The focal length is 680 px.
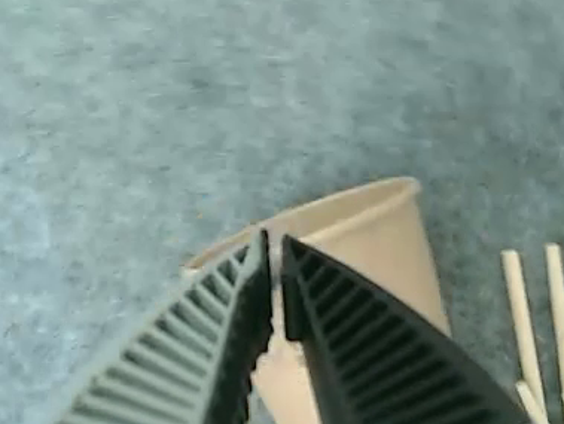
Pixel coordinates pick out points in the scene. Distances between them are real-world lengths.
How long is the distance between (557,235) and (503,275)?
1.01 inches

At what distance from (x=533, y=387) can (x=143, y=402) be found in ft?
0.65

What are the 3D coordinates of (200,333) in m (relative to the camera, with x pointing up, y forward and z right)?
(-0.019, 0.107, -0.013)

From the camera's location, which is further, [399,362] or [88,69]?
[88,69]

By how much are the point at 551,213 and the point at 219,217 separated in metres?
0.13

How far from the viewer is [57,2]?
0.810 ft

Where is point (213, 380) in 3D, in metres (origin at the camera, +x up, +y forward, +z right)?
(-0.023, 0.097, -0.009)

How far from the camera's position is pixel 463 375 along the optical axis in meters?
0.09

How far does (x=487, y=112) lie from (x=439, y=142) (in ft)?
0.07

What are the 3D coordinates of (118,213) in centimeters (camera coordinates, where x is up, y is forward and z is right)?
(0.0, 25.3, -5.9)

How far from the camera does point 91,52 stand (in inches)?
9.82

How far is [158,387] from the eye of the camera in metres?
0.10

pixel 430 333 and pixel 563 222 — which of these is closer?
pixel 430 333

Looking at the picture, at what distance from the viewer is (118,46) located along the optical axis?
0.25 m

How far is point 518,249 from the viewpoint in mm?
255

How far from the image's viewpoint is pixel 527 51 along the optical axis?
9.92 inches

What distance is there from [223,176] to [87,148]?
0.05 metres

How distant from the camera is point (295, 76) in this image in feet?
0.83

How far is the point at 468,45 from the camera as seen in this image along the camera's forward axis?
25.2cm

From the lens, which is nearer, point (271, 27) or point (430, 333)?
point (430, 333)
